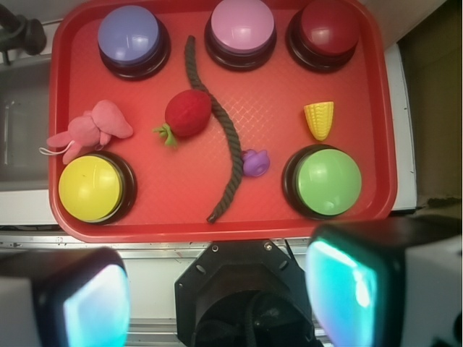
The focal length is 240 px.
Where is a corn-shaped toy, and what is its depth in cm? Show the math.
Pixel: (319, 119)
Edges: (319, 103), (319, 140)
Size in pixels = 140 - 103 = 37 px
Real size ≈ 4.4 cm
Distance = focal length · real size / size in pixels = 240 · 4.4 / 37 = 28.5 cm
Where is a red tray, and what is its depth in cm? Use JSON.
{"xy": [64, 71], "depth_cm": 29.2}
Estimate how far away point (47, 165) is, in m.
0.297
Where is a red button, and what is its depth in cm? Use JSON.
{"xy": [329, 27], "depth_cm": 27.1}
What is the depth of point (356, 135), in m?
0.300
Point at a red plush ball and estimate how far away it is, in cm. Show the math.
Pixel: (189, 113)
Edges: (170, 126), (210, 98)
Size in pixels = √((210 - 170)² + (126 - 98)²) = 49 px
Real size ≈ 5.6 cm
Distance = focal length · real size / size in pixels = 240 · 5.6 / 49 = 27.4 cm
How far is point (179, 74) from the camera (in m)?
0.299
